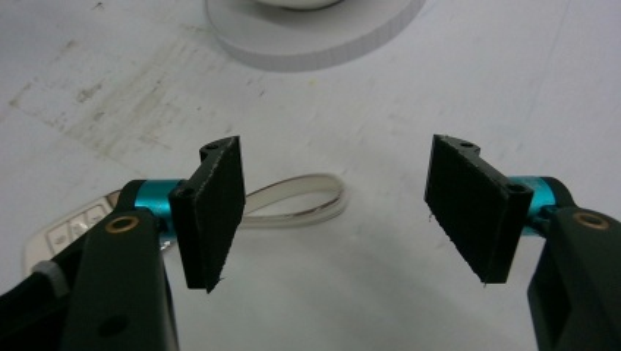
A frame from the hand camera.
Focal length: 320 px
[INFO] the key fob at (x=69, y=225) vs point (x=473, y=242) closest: point (x=473, y=242)
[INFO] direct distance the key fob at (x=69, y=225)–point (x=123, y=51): 15.7 centimeters
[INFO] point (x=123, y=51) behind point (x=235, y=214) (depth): 16.0 centimeters
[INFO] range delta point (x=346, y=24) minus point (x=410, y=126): 2.7 centimeters
